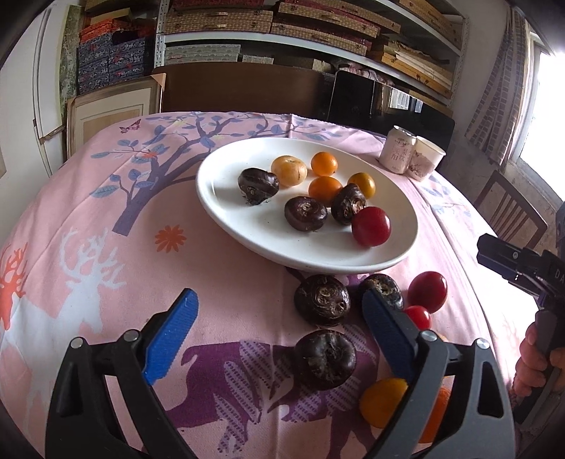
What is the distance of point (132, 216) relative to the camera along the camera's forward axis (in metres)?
0.196

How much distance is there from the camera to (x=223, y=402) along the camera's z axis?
10.0cm

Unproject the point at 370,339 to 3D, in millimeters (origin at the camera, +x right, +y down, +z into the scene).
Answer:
(72, 84, 145)

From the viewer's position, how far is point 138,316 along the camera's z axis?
0.127 metres

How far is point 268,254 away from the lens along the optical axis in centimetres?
14.7

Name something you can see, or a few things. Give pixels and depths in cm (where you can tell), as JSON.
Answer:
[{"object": "dark water chestnut", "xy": [326, 358]}, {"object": "tan fruit", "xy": [289, 170], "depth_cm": 24.1}, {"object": "pink tablecloth", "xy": [106, 219], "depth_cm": 18.4}, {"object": "red plum", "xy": [371, 226], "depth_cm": 18.7}, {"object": "white plate", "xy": [226, 198], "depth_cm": 22.4}]

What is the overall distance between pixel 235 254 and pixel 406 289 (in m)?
0.170

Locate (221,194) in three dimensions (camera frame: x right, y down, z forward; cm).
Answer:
(-6.1, -4.0, 22.4)

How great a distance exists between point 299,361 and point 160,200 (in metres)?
0.215

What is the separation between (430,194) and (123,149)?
1.936 ft

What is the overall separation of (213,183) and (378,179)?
22.8cm

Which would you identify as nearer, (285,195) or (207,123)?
(285,195)

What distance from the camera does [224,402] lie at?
10.1 centimetres

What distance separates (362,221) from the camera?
0.625 ft

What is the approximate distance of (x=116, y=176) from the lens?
23.9cm

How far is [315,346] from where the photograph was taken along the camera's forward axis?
0.118 metres

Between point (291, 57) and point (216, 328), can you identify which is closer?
point (216, 328)

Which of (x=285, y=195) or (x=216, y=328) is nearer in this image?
(x=216, y=328)
